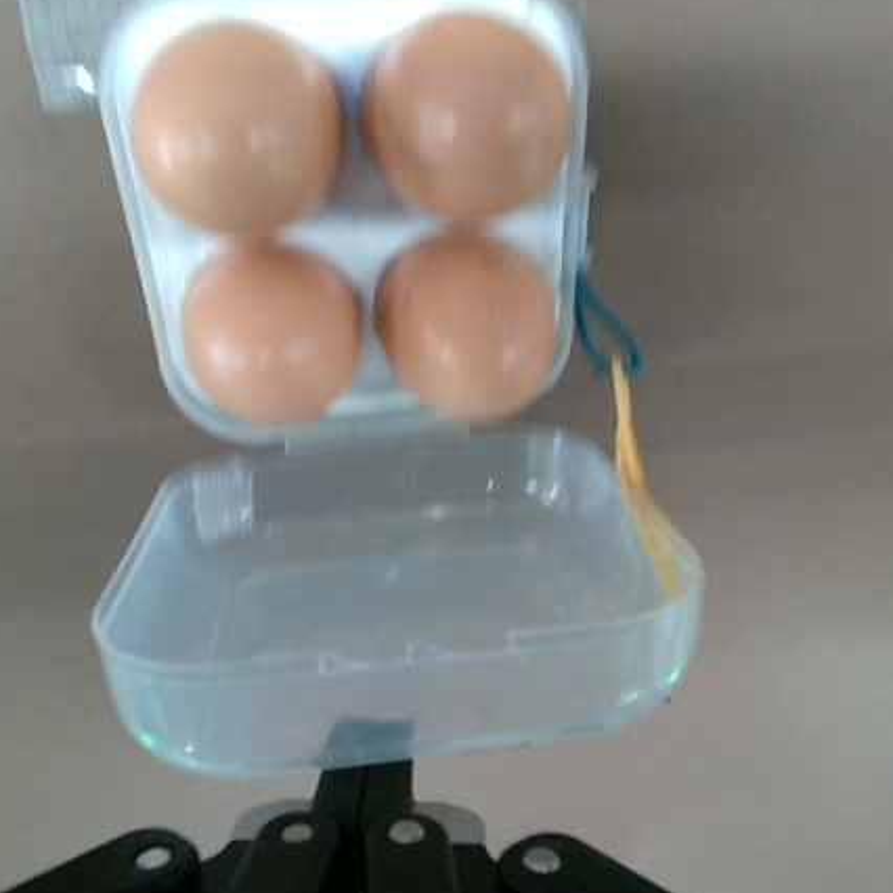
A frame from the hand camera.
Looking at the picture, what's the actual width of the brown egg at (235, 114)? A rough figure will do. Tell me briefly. 4 centimeters wide.
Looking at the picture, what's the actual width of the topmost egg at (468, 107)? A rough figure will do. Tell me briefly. 4 centimeters wide.
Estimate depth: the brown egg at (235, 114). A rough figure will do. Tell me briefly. 16 centimeters, roughly.
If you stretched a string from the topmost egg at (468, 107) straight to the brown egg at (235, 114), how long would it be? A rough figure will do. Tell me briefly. About 5 centimeters, straight-line.
